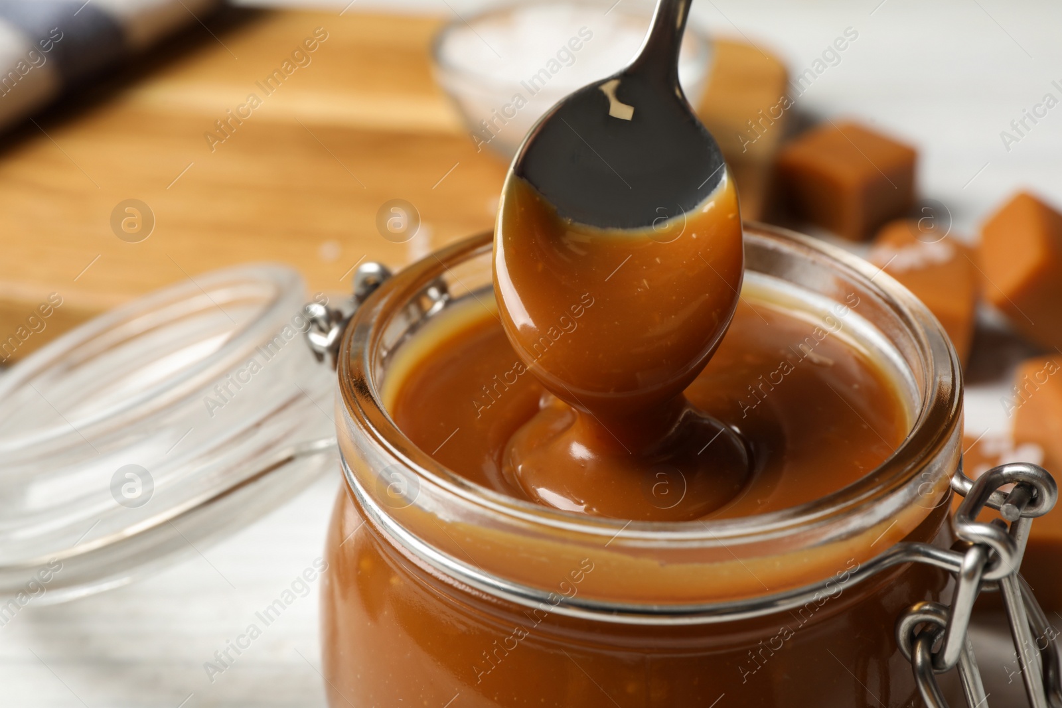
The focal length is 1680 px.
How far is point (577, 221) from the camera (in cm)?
19.5
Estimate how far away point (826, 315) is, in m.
0.23
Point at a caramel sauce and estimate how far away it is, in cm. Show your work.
Pixel: (741, 389)
Edge pixels: (385, 394), (907, 411)
Size in pixels = √((907 - 385)² + (411 - 394)²) = 522 px
Physical size ≈ 6.7 cm
Depth = focal length × physical size / size in pixels = 1680 × 6.7 / 522 = 21.6 cm
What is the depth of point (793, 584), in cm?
18.3
